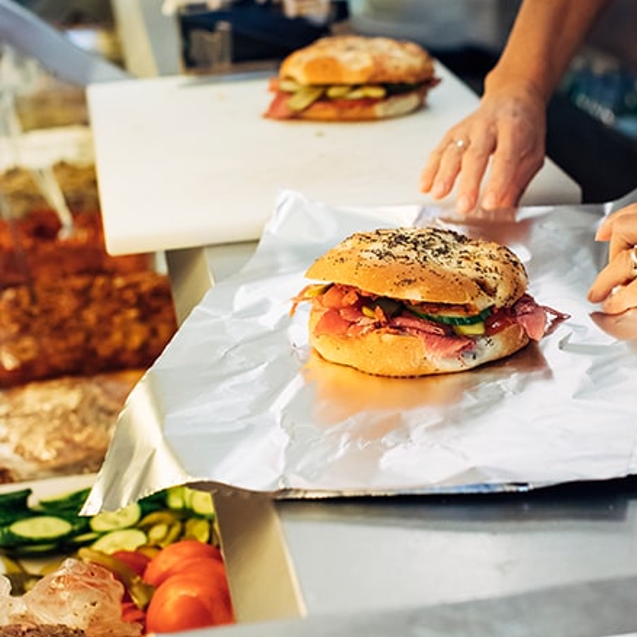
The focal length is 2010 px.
how far away is the sesame bagel @ [425, 267] from the camera in this shot
Roughly is fine. Reply in plain English. Answer: Its depth is about 115 cm.
How far is the crumpled foil @ [427, 421] from the bagel bottom half @ [414, 351]? Roughly is fine. Reply in plain English. Answer: roughly 6 cm
I want to know how far pixel [318, 422] is from the camera. Roughly is fine. Reply in plain English. Answer: Around 107 cm.
the depth at the sandwich in background @ [351, 80]? Roughly is fine. Reply in plain English. Answer: Close to 165 cm.
Say the depth of the bagel bottom half @ [414, 351]. Roughly is fine. Reply in plain English. Answer: Its depth is about 112 cm.
From the camera, how far is the bagel sandwich @ [420, 302]? Roughly is fine. Reply in plain English. Answer: Looks like 115 cm.
